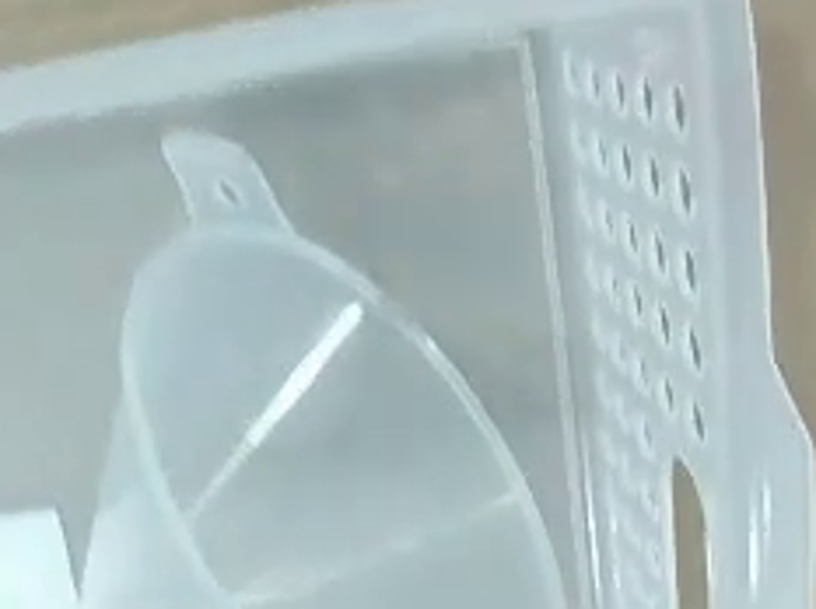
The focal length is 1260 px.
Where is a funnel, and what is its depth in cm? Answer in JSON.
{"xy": [323, 572], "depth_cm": 26.0}
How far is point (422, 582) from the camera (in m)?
0.26
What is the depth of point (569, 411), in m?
0.26
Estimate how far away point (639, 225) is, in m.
0.20
